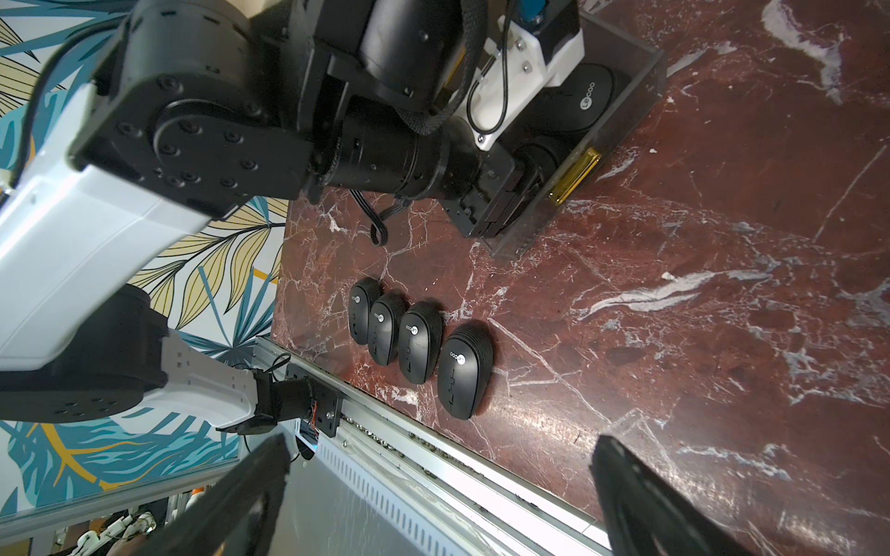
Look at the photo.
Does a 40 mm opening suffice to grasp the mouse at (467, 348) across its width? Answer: No
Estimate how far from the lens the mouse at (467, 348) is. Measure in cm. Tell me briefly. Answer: Seen from the camera, the mouse at (467, 348) lies at a depth of 33.5 cm.
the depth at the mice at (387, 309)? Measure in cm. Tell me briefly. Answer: The mice at (387, 309) is at a depth of 42.9 cm.
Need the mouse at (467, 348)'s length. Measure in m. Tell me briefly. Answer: A ruler laid along the mouse at (467, 348) would read about 0.100 m.
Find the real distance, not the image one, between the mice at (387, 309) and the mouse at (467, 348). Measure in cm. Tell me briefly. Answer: Between the mice at (387, 309) and the mouse at (467, 348), the distance is 14.1 cm.
